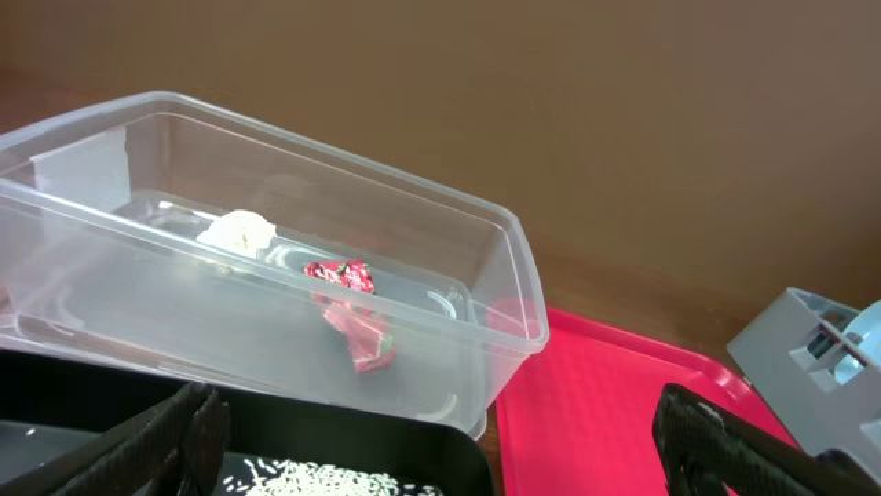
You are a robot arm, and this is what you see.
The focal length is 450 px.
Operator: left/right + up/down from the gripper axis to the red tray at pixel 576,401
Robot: 11.3 cm right and 20.6 cm down
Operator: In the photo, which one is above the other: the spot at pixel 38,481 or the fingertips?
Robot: the fingertips
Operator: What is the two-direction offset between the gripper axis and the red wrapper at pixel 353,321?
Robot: 4.7 cm left and 6.7 cm down
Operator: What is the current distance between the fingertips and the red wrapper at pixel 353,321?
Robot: 15.1 cm
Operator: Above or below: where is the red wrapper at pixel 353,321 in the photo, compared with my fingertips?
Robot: above
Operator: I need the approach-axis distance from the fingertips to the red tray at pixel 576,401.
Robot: 20.8 cm
